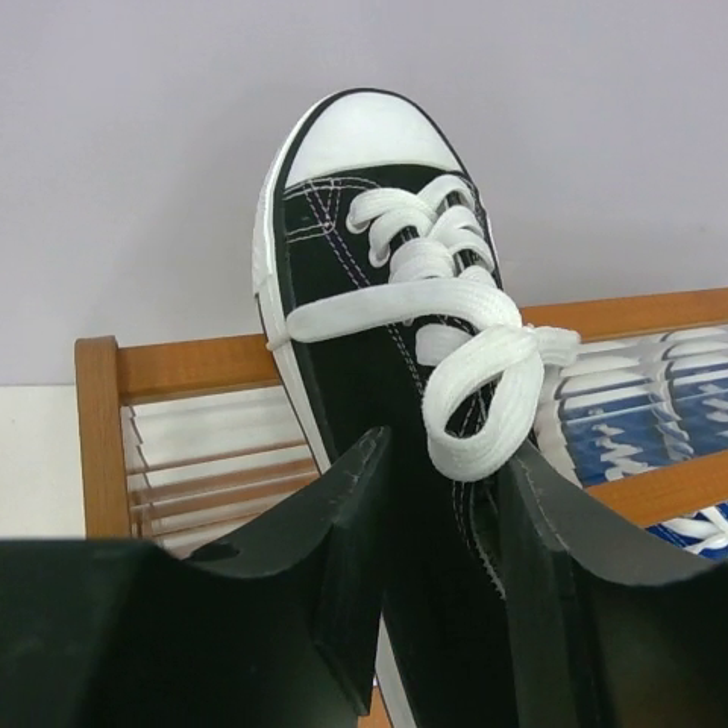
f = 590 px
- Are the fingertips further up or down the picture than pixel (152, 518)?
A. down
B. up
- B
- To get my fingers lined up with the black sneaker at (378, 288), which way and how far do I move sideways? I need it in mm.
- left: 17 millimeters
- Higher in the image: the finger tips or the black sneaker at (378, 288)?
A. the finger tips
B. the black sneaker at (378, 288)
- B
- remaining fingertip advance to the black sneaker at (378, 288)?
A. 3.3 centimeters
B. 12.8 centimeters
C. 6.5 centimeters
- A
